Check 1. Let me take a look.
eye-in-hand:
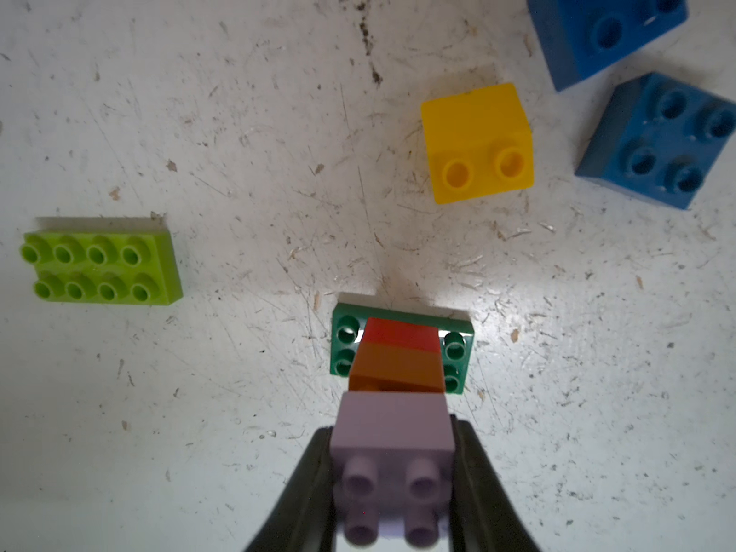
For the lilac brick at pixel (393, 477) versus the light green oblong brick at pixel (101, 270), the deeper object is the light green oblong brick.
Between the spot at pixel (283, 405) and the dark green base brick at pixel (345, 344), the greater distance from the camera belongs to the spot at pixel (283, 405).
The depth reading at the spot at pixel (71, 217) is sixteen centimetres.
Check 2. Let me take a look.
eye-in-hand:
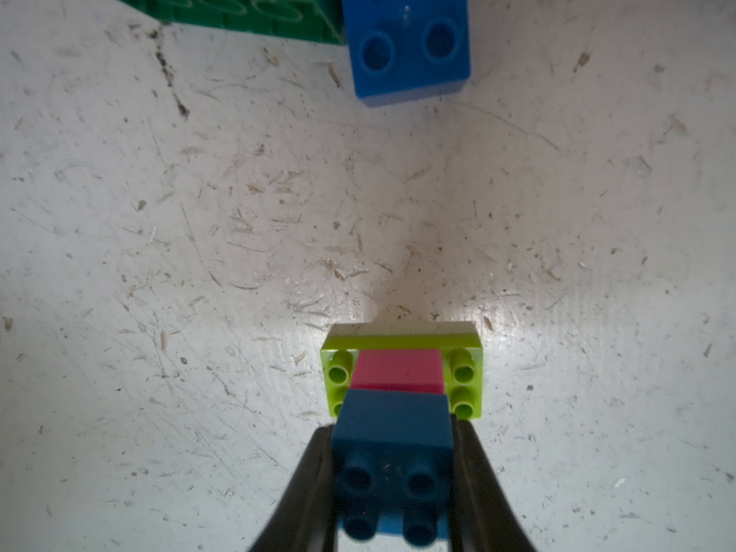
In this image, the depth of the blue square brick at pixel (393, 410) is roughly eight centimetres.
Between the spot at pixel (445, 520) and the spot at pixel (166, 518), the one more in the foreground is the spot at pixel (445, 520).
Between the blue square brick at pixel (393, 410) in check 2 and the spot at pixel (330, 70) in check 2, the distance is ten centimetres.
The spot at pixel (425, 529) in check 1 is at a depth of eight centimetres.
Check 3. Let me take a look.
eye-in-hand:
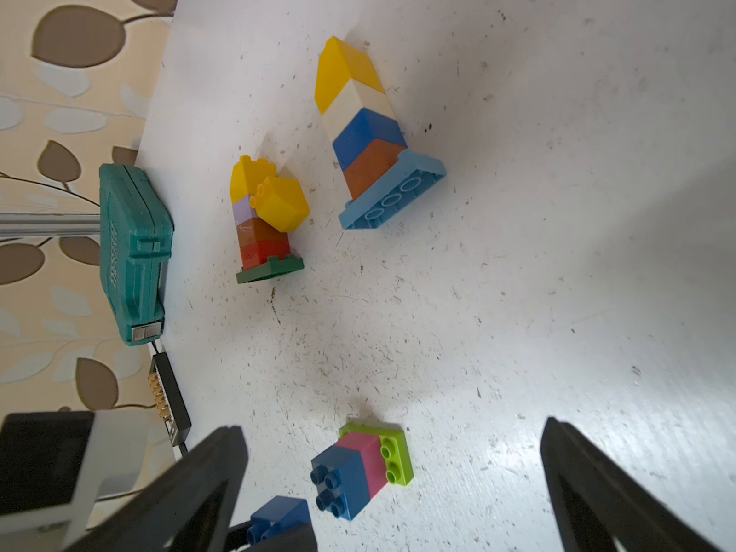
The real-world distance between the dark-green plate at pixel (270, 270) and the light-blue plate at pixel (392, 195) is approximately thirteen centimetres.
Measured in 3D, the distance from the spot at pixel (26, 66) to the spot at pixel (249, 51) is thirty-six centimetres.
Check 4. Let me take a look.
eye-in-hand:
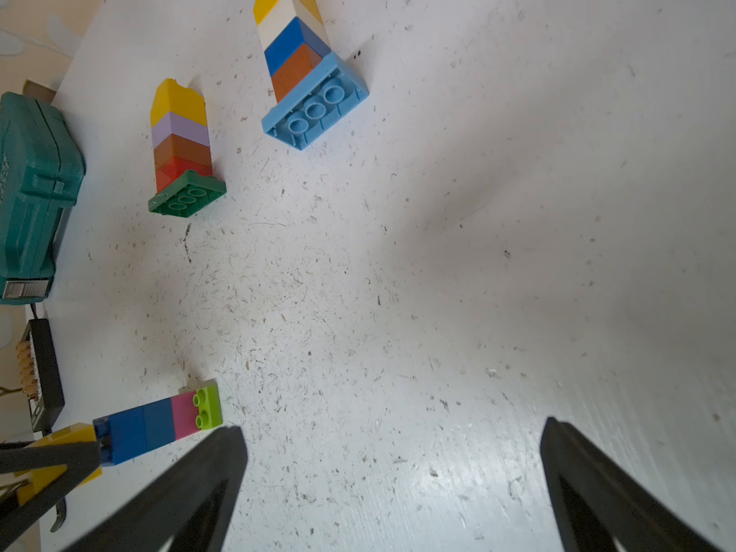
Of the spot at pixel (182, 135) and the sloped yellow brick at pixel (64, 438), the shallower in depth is the sloped yellow brick at pixel (64, 438).
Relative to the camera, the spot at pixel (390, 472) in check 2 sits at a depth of seven centimetres.
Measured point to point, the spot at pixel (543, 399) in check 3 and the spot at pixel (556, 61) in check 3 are fifteen centimetres apart.
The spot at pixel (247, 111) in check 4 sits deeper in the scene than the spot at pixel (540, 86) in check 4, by twelve centimetres.
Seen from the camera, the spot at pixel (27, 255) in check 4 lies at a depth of forty-seven centimetres.
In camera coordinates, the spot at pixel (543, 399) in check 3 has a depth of sixteen centimetres.
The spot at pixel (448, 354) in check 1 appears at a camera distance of fourteen centimetres.
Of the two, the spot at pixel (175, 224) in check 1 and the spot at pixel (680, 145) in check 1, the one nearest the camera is the spot at pixel (680, 145) in check 1.
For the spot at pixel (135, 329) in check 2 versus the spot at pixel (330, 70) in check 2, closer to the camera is the spot at pixel (330, 70) in check 2.
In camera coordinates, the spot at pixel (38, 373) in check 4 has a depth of forty-eight centimetres.
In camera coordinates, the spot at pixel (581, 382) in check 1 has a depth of fifteen centimetres.
